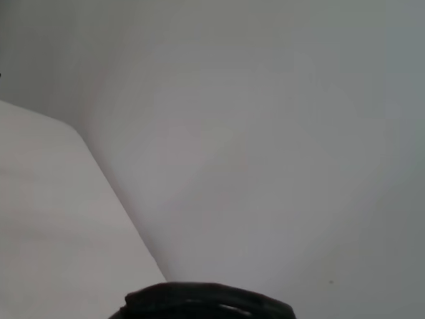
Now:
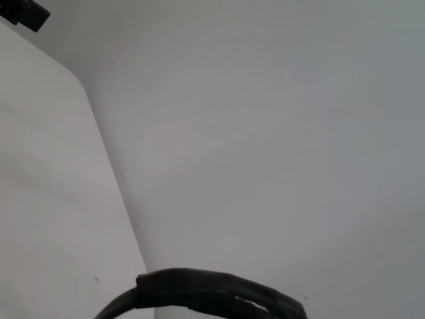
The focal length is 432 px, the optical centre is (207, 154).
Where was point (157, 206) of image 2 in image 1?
[170, 228]
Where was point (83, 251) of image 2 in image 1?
[102, 291]
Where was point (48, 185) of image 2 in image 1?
[54, 235]
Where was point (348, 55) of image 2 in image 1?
[313, 32]
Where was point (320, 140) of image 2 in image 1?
[308, 122]
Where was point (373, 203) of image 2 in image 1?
[373, 170]
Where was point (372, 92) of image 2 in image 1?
[345, 61]
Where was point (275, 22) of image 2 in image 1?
[238, 20]
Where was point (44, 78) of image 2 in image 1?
[35, 134]
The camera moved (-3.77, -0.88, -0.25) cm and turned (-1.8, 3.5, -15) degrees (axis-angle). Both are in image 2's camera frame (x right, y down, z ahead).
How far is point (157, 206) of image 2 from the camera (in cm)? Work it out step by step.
Match in image 1: (170, 228)
Lens distortion: small
Corrected for the turn = (170, 228) rotated by (1.8, -3.5, 15) degrees = (128, 199)
Parallax in x = 128 − 157 = -29 px
Pixels from centre = 128 − 207 = -79 px
Depth = (focal length × move right − pixels from centre × move ahead) / parallax = (432 × (-3.77) − (-79) × (-0.25)) / (-29) = (-1628.64 − 19.75) / (-29) = -1648.39 / (-29) = 56.8 cm
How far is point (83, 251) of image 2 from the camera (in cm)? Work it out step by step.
Match in image 1: (102, 291)
Lens distortion: small
Corrected for the turn = (102, 291) rotated by (1.8, -3.5, 15) degrees = (44, 243)
Parallax in x = 44 − 83 = -39 px
Pixels from centre = 44 − 207 = -163 px
Depth = (focal length × move right − pixels from centre × move ahead) / parallax = (432 × (-3.77) − (-163) × (-0.25)) / (-39) = (-1628.64 − 40.75) / (-39) = -1669.39 / (-39) = 42.8 cm
